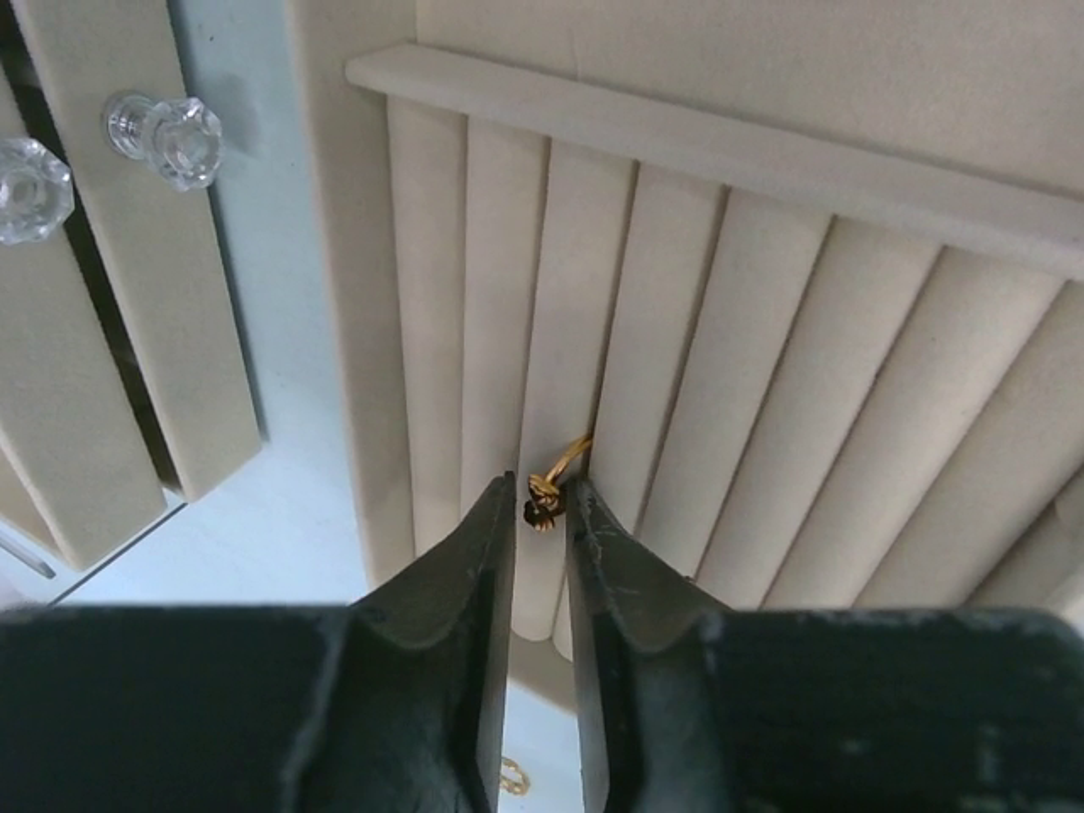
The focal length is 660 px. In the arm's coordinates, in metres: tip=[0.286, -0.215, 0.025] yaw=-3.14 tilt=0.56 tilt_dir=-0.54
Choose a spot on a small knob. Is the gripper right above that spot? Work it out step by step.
Small knob: at (166, 134)
Spot straight below the gripper: (539, 490)
Gap right in the picture ≈ -0.080 m
Gap up in the picture ≈ 0.071 m
Picture right, in the arm's axes = (cos(yaw), sin(yaw)) = (cos(-3.14), sin(-3.14)) = (-1.000, -0.002)
Picture up, in the arm's axes = (-sin(yaw), cos(yaw)) = (0.002, -1.000)
Move = gap right × picture right + gap up × picture up = -0.080 × (-1.000, -0.002) + 0.071 × (0.002, -1.000) = (0.080, -0.071) m
New position = tip + move = (0.286, -0.215) + (0.080, -0.071) = (0.366, -0.286) m
Length of the move = √(0.080² + (-0.071)²) = 0.107 m
Lined up (within 0.02 m)? 0.107 ≥ 0.02, so no
